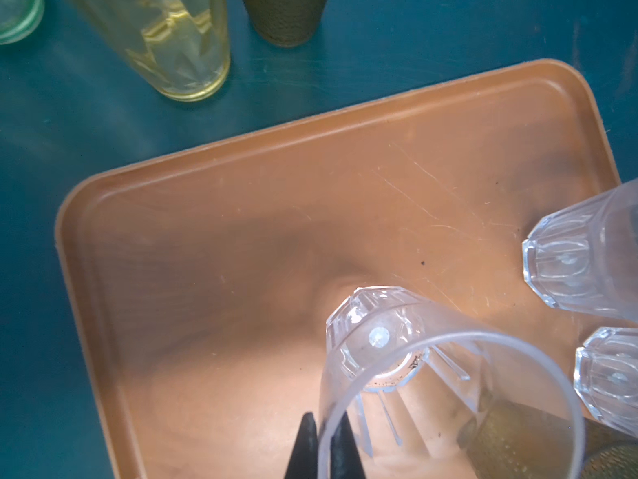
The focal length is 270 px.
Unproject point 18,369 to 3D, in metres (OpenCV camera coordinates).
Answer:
(-0.190, 0.076, 0.166)

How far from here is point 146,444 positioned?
0.535 ft

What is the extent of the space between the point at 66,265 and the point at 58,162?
0.067m

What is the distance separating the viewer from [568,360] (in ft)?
0.636

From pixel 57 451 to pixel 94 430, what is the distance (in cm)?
2.5

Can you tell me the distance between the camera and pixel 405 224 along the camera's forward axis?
0.198 m

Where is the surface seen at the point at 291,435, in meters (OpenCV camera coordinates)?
(-0.018, 0.121, 0.171)

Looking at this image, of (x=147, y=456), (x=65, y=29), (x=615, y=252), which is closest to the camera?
(x=615, y=252)

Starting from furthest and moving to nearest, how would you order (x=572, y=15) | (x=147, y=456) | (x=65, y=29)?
(x=572, y=15) → (x=65, y=29) → (x=147, y=456)

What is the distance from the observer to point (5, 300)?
0.565 feet

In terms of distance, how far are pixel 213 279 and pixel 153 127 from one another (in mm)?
107

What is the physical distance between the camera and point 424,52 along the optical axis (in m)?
0.222

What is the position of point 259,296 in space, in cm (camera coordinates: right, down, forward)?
(-4.0, 3.7, 18.2)

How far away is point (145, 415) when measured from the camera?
16.6 cm

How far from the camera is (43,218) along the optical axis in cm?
18.2

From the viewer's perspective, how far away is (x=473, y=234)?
201mm

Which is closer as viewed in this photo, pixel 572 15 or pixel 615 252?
pixel 615 252

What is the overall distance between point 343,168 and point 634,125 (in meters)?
0.242

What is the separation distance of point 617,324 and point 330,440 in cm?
25.6

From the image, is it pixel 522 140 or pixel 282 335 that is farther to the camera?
pixel 522 140

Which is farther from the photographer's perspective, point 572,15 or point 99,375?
point 572,15

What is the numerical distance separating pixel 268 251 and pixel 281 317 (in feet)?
0.139

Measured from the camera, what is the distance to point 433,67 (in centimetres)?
22.1
